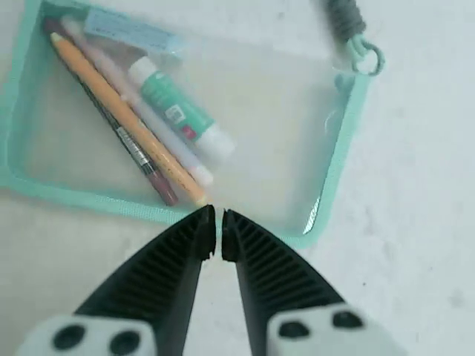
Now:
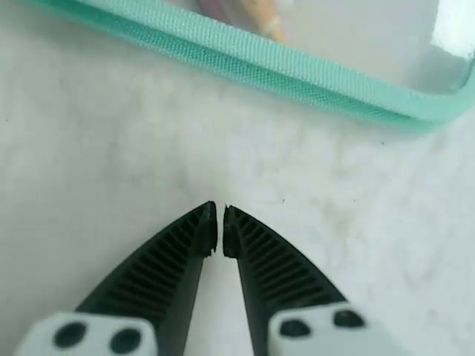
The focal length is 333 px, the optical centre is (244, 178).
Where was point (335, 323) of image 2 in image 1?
on the gripper
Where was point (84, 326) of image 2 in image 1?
on the gripper
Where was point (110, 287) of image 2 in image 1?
on the gripper
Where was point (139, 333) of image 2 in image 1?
on the gripper
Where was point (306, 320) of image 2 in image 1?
on the gripper
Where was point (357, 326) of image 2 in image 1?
on the gripper
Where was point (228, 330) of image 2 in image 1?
out of view
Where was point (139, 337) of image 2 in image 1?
on the gripper
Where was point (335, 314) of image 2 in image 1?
on the gripper
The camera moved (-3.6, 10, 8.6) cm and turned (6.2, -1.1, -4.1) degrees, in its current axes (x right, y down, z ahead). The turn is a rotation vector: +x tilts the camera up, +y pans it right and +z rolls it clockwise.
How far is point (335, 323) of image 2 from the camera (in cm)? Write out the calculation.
Match in image 1: it moves with the camera, so can't triangulate
Depth by eye ≈ 7.8 cm
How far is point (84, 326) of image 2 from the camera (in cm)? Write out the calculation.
Match in image 1: it moves with the camera, so can't triangulate
Depth by eye ≈ 7.4 cm
